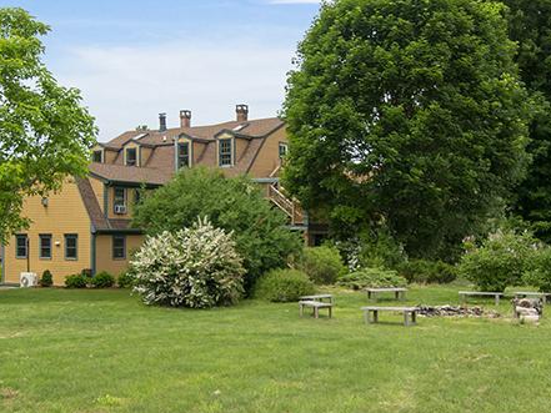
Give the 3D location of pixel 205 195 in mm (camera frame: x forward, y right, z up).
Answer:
(27247, -2427, 394)

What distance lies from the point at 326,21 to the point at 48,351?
25.0m

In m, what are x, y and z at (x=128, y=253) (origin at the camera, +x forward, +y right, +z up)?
(38.07, -7.14, -2.29)

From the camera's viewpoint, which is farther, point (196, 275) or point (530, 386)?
point (196, 275)

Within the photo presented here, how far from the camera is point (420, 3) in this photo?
111ft

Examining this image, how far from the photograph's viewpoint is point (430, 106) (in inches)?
1283

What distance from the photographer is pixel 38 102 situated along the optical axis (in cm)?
2834

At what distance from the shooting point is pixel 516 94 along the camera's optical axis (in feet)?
114

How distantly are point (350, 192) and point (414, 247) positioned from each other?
13.4ft

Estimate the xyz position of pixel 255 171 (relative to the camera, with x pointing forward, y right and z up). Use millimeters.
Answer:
(42982, -1102, 1916)

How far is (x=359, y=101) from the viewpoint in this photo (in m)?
33.6

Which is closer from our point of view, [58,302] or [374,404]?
[374,404]

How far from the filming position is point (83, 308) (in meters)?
23.5

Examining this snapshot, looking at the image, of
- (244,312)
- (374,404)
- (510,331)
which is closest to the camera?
(374,404)

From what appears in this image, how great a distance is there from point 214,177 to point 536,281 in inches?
449

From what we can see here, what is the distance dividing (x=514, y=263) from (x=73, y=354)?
15699mm

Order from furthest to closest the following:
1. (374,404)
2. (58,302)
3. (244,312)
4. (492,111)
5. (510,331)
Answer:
(492,111), (58,302), (244,312), (510,331), (374,404)

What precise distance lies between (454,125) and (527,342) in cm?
1898

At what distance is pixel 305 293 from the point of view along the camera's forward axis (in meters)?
25.4

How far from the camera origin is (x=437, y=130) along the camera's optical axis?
3330cm

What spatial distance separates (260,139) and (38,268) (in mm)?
13794

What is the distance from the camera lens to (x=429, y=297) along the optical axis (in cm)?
2549

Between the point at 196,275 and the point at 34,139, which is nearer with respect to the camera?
the point at 196,275
